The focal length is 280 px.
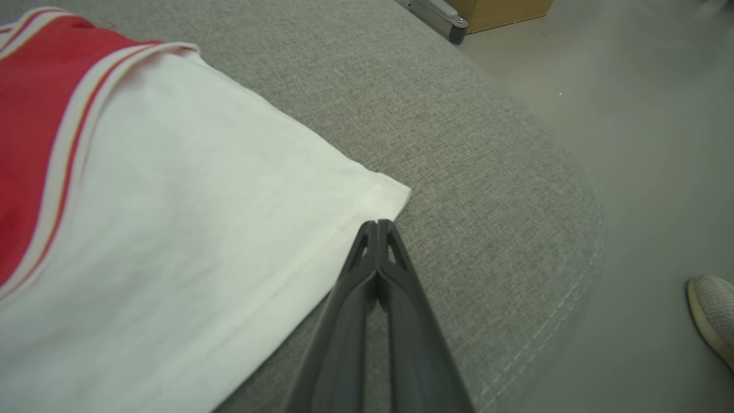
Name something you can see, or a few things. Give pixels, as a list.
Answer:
- pale shoe [710,312]

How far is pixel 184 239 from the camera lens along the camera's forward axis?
9.1 centimetres

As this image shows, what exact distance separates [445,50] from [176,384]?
21.1 cm

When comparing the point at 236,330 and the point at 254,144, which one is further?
the point at 254,144

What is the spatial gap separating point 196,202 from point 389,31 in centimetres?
15.5

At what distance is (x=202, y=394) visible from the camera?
0.08 meters

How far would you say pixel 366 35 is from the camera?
17.2 centimetres

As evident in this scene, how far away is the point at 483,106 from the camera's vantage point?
0.16 meters

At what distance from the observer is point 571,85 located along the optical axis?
2.815ft

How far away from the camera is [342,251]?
10.3 centimetres

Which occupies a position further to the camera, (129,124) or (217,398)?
(129,124)

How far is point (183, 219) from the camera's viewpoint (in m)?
0.09

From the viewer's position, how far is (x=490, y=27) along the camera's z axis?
935 millimetres

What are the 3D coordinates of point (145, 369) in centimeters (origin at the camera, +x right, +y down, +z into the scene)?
(-6.2, 4.6, 7.6)

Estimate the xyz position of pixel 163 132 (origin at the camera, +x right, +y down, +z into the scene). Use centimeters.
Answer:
(-7.6, -2.7, 10.4)

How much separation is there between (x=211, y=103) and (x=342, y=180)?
6.3 centimetres

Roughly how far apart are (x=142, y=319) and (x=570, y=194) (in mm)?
186

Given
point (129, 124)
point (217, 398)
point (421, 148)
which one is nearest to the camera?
point (217, 398)
